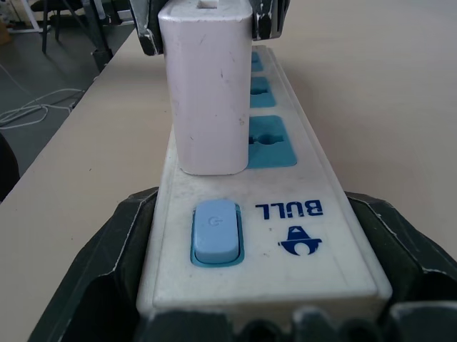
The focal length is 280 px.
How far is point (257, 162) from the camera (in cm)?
9.0
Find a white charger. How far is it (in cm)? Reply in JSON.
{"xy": [207, 85], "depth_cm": 7.2}
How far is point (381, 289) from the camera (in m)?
0.060
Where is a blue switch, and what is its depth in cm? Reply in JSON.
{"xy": [215, 229], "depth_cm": 6.9}
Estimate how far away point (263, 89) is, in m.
0.133
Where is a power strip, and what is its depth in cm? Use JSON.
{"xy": [286, 235], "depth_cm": 7.0}
